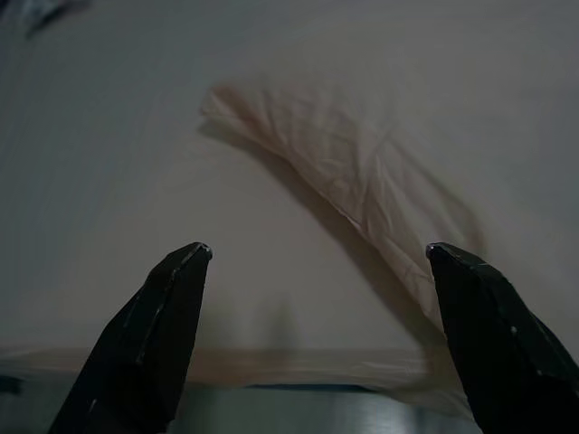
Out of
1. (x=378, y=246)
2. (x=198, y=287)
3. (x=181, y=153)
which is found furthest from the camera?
(x=181, y=153)

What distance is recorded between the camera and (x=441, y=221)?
241 mm

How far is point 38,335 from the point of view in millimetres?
390

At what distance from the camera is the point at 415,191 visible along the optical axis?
0.812ft

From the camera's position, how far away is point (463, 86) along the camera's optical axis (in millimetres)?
273

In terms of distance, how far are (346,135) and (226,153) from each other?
202 millimetres

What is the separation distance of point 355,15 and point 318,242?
210 mm

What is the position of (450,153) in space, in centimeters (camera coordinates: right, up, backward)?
(10.8, 4.1, -24.8)

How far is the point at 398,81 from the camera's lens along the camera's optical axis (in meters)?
0.276

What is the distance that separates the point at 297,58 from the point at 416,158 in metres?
0.142

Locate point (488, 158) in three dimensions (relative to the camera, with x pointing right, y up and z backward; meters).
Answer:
(0.133, 0.037, -0.246)

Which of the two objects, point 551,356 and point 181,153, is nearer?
point 551,356

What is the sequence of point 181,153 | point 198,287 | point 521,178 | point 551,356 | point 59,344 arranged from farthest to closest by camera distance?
1. point 181,153
2. point 59,344
3. point 521,178
4. point 198,287
5. point 551,356

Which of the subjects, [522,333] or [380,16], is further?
[380,16]

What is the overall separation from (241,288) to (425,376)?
19.0 cm

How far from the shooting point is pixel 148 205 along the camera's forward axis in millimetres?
430

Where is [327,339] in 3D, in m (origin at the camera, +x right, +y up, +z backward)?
(0.032, -0.113, -0.331)

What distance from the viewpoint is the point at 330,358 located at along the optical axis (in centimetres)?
33.4

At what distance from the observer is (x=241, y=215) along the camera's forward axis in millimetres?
396

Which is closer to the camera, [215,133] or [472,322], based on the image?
[472,322]

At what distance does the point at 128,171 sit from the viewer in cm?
46.1

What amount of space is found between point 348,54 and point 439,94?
0.080 metres

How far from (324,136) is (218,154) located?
0.620ft
